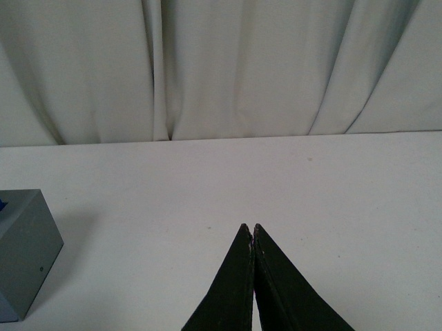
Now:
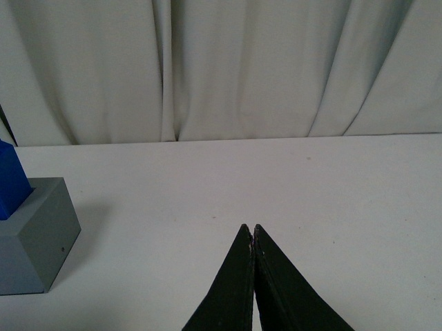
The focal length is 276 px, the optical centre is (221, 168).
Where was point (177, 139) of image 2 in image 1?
[170, 138]
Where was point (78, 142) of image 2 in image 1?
[64, 141]
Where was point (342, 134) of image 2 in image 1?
[345, 132]
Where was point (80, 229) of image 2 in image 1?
[62, 244]
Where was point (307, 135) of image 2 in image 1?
[308, 133]
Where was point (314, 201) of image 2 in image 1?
[317, 207]
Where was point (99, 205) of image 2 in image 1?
[84, 214]
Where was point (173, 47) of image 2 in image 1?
[164, 40]
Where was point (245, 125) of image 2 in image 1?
[242, 124]
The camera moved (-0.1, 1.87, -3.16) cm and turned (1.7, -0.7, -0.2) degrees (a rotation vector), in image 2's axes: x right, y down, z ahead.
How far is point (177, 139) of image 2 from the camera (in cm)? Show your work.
In image 1: (170, 138)
Lens distortion: small
Without the rotation = (170, 138) rotated by (-1.7, 0.7, 0.2) degrees = (174, 146)
Parallax in y = 146 − 139 = 7 px, too small to triangulate
Depth by eye ≈ 60.5 cm
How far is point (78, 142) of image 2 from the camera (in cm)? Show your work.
In image 1: (64, 141)
Lens distortion: small
Without the rotation = (64, 141) rotated by (-1.7, 0.7, 0.2) degrees = (69, 149)
Parallax in x = 69 − 78 = -9 px, too small to triangulate
Depth by eye ≈ 58.5 cm
